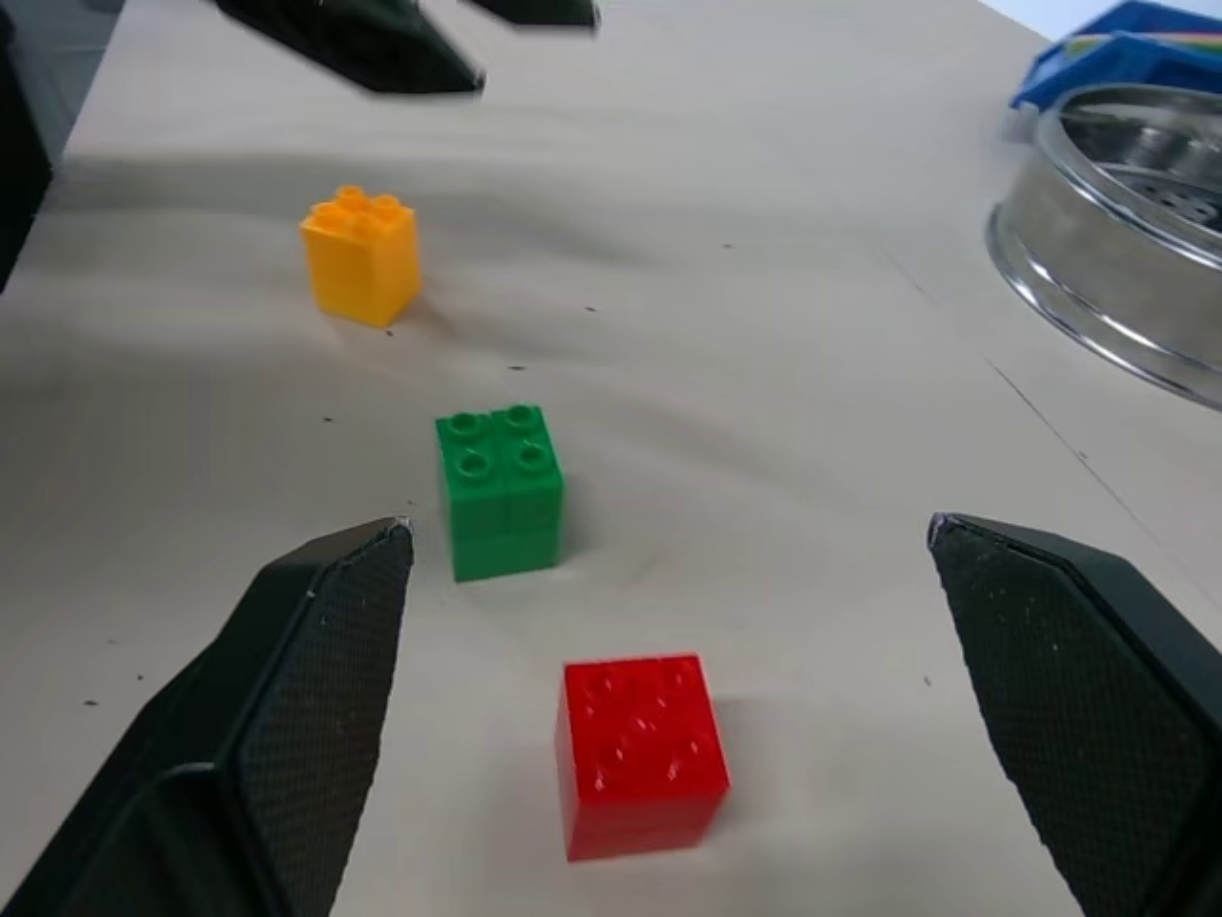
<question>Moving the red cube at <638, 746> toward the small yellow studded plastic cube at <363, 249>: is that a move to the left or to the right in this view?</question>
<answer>left</answer>
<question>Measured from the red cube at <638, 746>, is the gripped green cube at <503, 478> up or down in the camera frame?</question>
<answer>up</answer>
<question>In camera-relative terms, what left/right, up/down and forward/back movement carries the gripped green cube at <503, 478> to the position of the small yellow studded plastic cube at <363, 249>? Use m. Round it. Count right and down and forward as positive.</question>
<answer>-0.06, -0.08, 0.07</answer>
